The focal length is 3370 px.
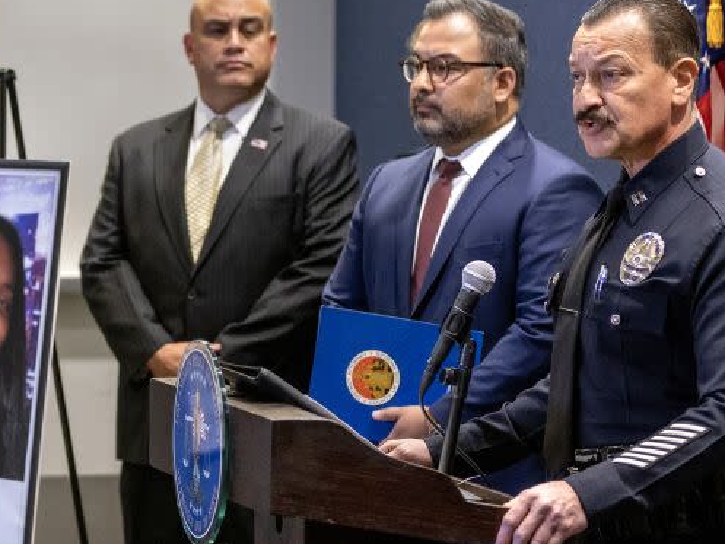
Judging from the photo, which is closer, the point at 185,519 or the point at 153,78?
the point at 185,519

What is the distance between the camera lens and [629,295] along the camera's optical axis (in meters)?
4.65

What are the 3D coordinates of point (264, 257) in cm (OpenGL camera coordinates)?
(-23, 4, -810)

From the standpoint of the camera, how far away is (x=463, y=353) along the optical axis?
4.69 m

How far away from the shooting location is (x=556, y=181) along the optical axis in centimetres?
642

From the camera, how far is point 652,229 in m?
4.68

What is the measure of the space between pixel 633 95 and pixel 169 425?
1.05 metres

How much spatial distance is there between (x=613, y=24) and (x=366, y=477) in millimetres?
817

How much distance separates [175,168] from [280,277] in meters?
0.41

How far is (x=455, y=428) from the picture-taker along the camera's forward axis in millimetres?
4670

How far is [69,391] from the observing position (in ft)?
37.3

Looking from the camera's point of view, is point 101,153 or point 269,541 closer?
point 269,541

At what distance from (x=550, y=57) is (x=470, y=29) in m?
2.63

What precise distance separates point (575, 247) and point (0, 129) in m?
3.59

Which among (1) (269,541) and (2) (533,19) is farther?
(2) (533,19)

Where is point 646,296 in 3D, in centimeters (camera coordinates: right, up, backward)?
(39, -3, -460)

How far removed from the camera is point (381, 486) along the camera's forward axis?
4.35 m

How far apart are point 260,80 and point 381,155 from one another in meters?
2.48

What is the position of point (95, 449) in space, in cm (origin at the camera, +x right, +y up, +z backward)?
(-91, -61, -1147)

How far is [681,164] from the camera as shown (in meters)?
4.74

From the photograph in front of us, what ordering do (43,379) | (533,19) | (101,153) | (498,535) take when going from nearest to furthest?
(498,535), (43,379), (533,19), (101,153)

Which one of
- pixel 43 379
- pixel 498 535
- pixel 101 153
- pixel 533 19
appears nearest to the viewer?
pixel 498 535

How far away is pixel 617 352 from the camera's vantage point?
4.70 m
